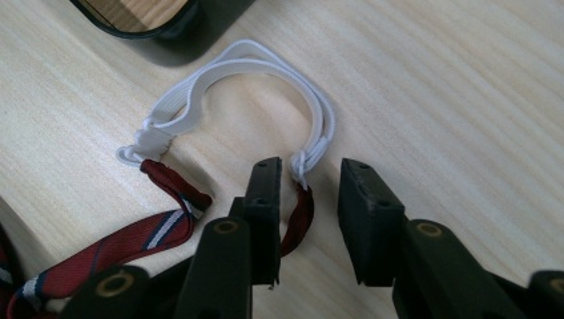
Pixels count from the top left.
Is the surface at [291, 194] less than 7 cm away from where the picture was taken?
no
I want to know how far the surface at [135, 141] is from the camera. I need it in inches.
That's 4.6 in.
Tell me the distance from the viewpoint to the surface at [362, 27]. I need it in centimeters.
It's 11.7 cm away.
